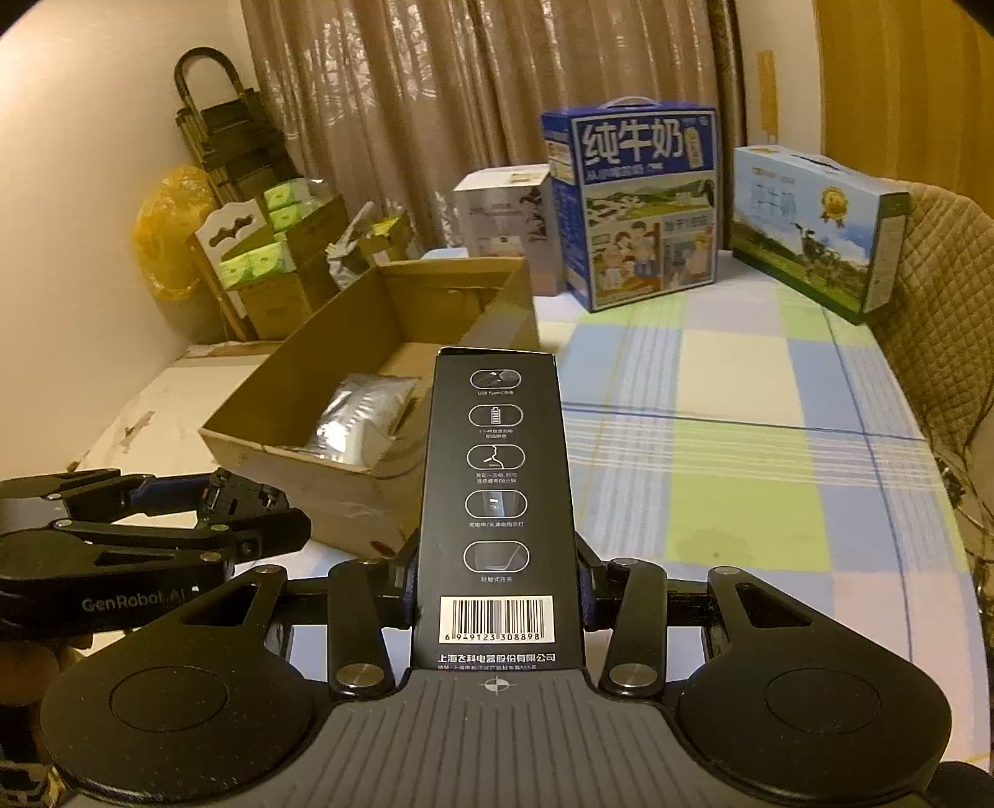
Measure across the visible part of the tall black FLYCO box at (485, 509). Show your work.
True size ≈ 3.7 cm
Edge pixels: (422, 509), (571, 509)
Size in the image = 571 - 422 = 149 px
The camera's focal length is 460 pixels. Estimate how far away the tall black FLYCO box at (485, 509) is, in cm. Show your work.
Distance from the camera = focal length × true size / size in the image = 460 × 3.7 / 149 = 11.4 cm
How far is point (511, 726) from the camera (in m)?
0.05
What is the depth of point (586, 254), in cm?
57.2
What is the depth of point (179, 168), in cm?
122.1
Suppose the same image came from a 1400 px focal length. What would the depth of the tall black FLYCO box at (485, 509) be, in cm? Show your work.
Distance from the camera = focal length × true size / size in the image = 1400 × 3.7 / 149 = 34.8 cm
